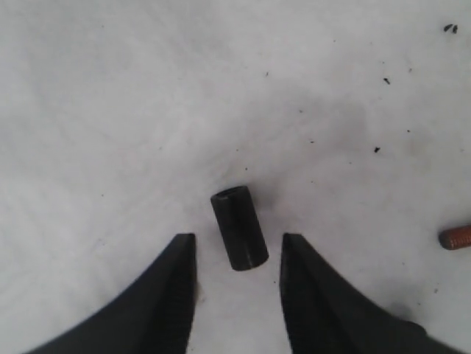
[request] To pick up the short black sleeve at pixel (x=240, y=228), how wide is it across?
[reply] 1.8 centimetres
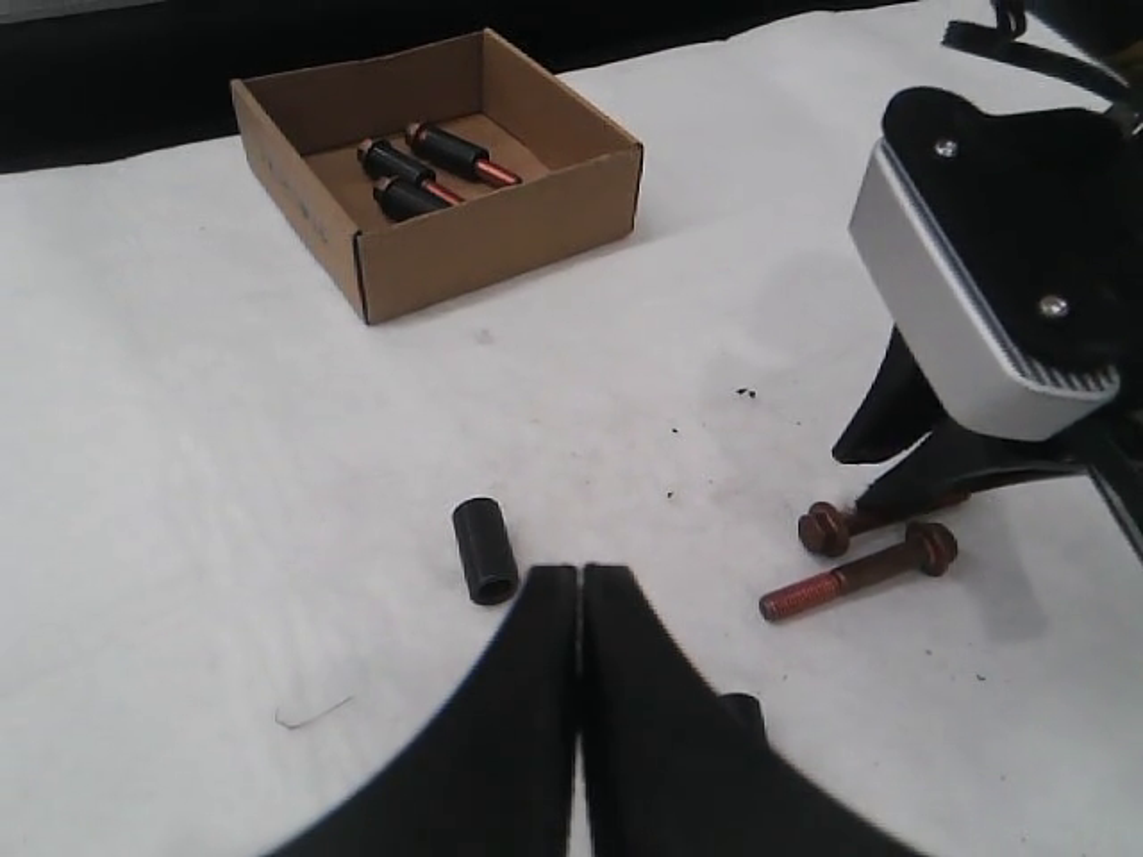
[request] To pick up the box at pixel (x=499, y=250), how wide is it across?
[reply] 16.2 centimetres
